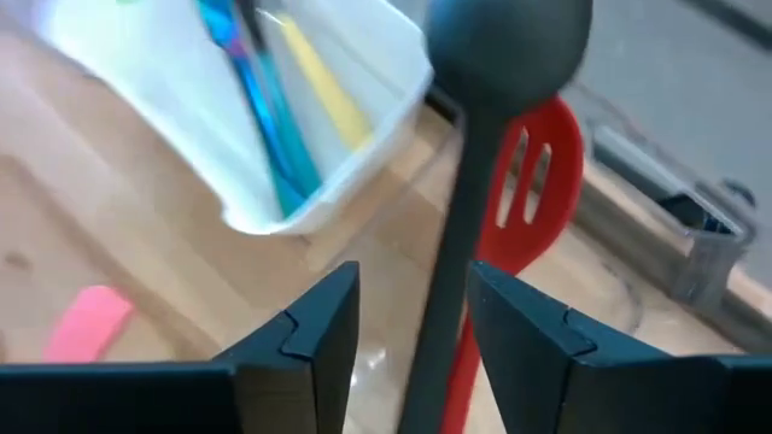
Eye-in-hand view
What 3D move, in the hand's own frame, puts the fingertips on the black ladle seen at column 501, row 50 in mm? Answer: right by 36 mm, up by 62 mm and forward by 72 mm
Say whether the red slotted spatula seen at column 537, row 170 is left of the gripper. Answer: no
By how much should the gripper move forward to bring its tips level with the red slotted spatula seen at column 537, row 170 in mm? Answer: 81 mm
Looking at the wrist camera feed, what's the up/down separation between the red slotted spatula seen at column 537, row 170 and the gripper's pointing line in mm? Answer: up by 11 mm
